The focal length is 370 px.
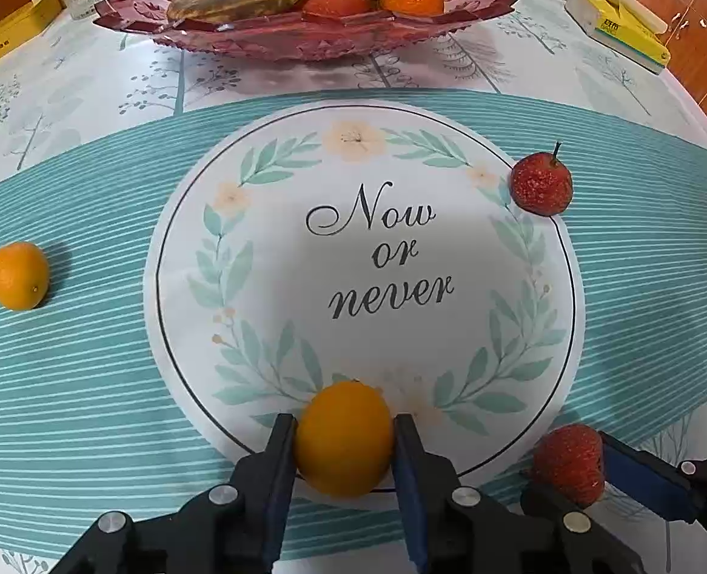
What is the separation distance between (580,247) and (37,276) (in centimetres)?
26.5

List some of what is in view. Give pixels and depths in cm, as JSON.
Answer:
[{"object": "orange", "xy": [343, 447], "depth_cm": 9.8}]

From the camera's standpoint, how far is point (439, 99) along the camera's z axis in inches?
8.22

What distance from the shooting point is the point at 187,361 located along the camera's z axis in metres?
0.13

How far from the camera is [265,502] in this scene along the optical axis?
0.07 metres

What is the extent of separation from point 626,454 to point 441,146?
170 millimetres

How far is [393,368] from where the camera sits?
0.14 m

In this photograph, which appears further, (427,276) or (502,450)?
(427,276)

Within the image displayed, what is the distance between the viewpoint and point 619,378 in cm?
14.3

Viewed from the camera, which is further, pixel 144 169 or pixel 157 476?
pixel 144 169

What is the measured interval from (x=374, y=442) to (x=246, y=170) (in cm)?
13.7

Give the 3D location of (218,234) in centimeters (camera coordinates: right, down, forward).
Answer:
(-5.8, -2.4, 15.5)

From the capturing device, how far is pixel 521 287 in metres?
0.16

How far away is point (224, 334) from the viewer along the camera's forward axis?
137mm

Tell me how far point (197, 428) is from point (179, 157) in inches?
5.36

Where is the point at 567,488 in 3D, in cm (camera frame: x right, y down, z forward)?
(7.5, 6.7, 9.9)

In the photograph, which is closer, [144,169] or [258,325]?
[258,325]

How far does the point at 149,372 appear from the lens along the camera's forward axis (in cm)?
12.8
